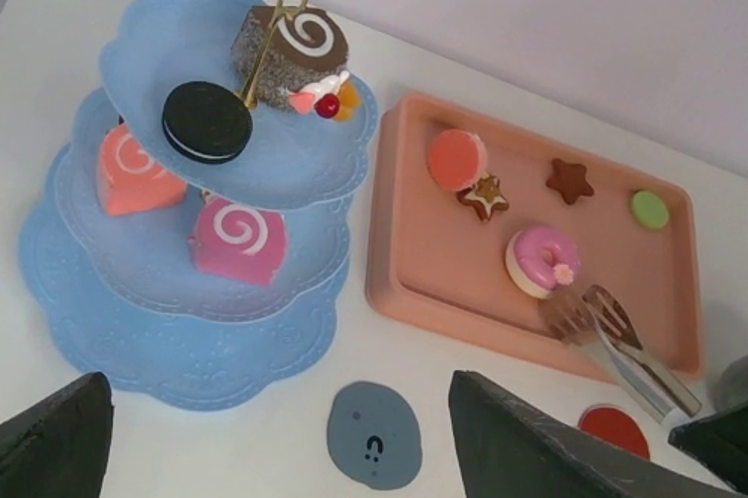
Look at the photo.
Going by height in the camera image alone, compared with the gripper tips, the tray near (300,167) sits higher.
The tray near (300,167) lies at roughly 0.347 m from the camera.
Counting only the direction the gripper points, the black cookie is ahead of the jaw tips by 0.202 m.
